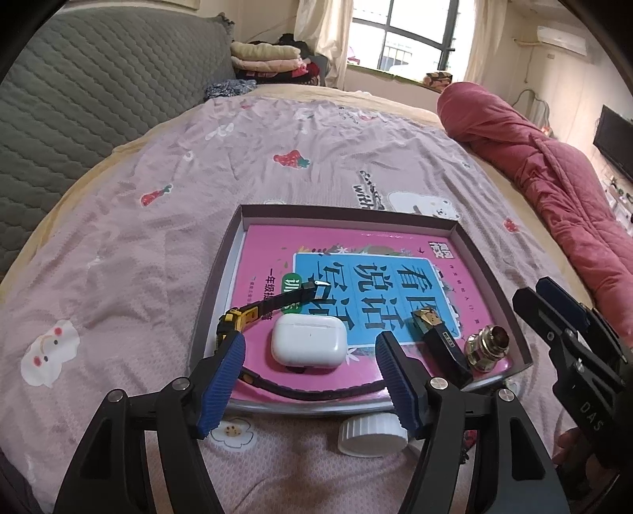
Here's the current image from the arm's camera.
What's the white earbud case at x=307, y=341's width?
5.9cm.
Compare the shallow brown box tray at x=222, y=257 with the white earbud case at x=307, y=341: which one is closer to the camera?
The white earbud case.
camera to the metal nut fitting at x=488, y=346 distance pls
17.2cm.
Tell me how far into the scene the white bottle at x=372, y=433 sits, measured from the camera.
12.7cm.
